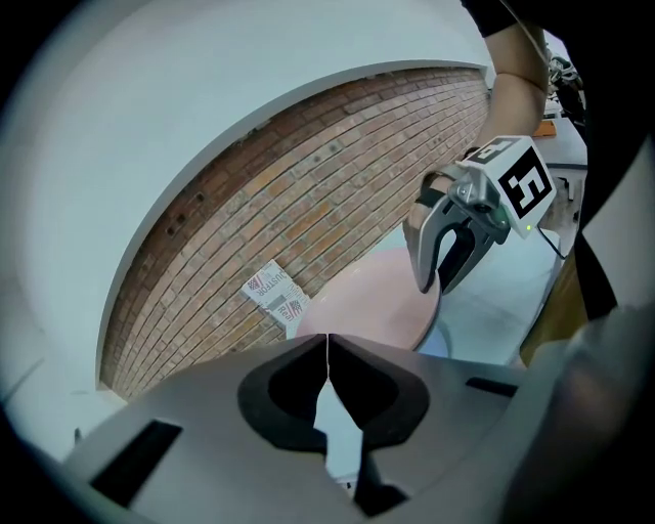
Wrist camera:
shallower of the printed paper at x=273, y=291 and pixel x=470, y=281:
Pixel x=470, y=281
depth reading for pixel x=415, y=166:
723 mm
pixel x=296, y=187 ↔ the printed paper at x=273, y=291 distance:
448 mm
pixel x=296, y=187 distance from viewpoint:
602 mm
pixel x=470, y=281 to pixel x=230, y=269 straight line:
851 mm
